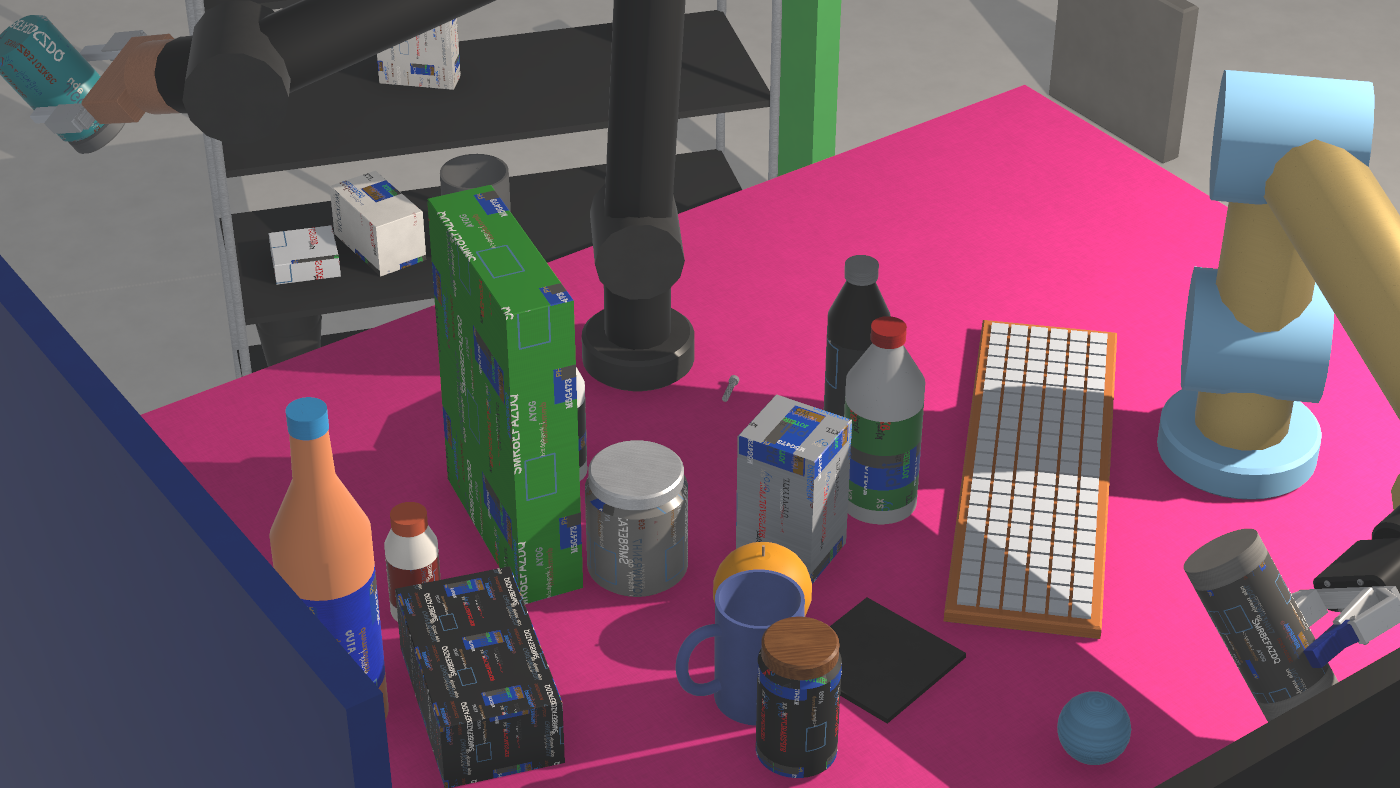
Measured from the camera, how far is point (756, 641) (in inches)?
74.34

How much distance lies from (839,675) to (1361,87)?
0.648m

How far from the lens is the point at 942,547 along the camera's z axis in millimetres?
2119

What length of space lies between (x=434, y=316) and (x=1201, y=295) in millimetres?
753

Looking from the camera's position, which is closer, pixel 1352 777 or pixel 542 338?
pixel 1352 777

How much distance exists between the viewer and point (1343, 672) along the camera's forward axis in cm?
199.3

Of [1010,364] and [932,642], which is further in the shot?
[1010,364]

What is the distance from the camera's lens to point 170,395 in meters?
3.468

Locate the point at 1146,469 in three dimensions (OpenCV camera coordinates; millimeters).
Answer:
(404, 68, 2209)

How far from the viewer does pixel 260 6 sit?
6.418 feet

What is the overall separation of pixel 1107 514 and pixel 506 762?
59.3 cm

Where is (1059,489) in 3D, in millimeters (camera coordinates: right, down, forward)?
(318, 84, 2158)

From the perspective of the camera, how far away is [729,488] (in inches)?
86.01

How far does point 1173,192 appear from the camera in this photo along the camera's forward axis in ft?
8.507

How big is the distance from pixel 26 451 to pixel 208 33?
20.33 inches

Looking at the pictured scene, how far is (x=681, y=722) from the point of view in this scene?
194.4 cm

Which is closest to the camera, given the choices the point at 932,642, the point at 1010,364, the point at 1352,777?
the point at 1352,777
